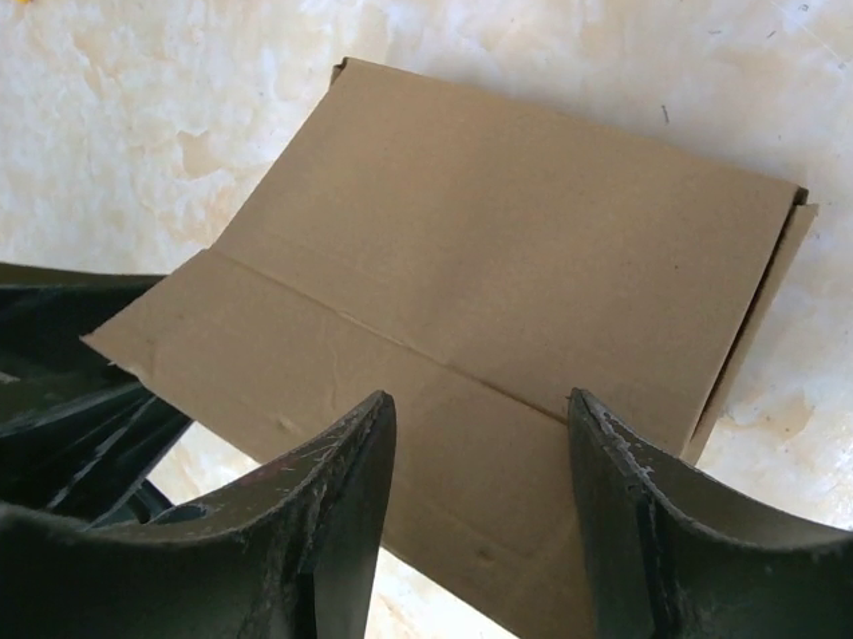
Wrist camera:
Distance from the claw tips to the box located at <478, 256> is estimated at 50 mm.
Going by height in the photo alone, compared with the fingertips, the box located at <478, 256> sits higher.
